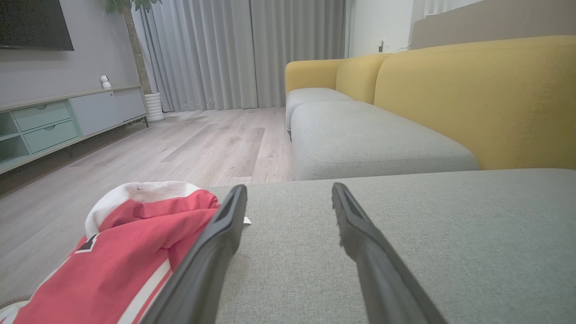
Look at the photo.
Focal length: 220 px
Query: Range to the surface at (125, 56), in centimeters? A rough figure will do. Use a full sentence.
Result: The estimated depth of the surface at (125, 56) from the camera is 285 centimeters.
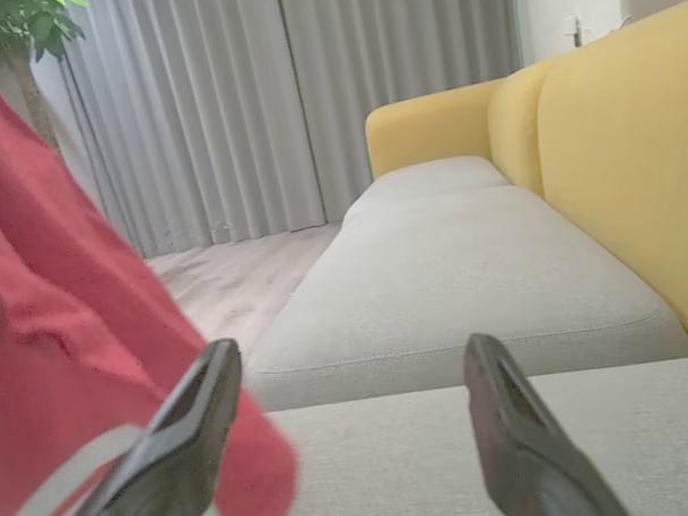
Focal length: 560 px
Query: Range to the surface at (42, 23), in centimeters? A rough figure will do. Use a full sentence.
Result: The estimated depth of the surface at (42, 23) from the camera is 323 centimeters.
